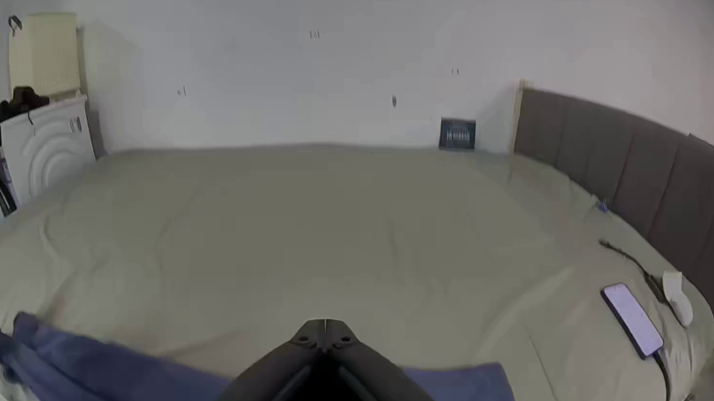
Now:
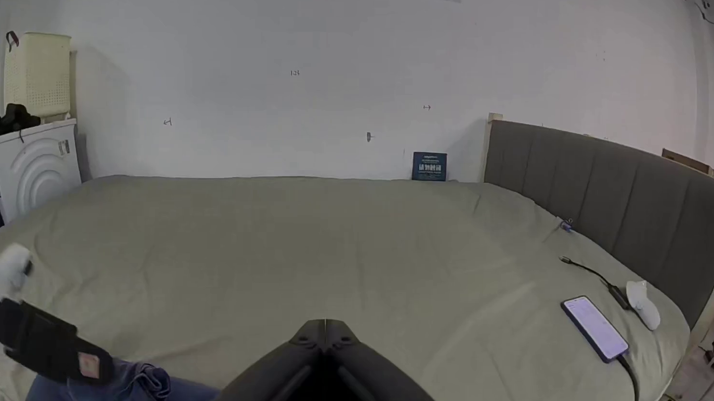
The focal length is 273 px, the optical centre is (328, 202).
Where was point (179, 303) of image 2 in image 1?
[195, 287]
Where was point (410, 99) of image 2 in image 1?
[438, 63]
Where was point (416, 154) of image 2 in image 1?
[444, 121]
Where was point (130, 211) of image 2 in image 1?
[144, 187]
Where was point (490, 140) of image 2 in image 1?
[521, 108]
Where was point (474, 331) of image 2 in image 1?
[517, 319]
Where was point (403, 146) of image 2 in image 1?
[430, 112]
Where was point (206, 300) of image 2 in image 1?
[224, 283]
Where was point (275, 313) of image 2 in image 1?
[301, 298]
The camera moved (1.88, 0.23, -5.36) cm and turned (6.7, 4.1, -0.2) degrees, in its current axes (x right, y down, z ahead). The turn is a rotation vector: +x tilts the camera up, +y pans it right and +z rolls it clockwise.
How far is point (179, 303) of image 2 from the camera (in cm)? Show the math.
Match in image 1: (195, 287)
Lens distortion: too large to triangulate
Estimated depth ≈ 39.2 cm
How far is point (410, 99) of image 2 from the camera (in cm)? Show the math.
Match in image 1: (438, 63)
Lens distortion: too large to triangulate
Estimated depth ≈ 117.1 cm
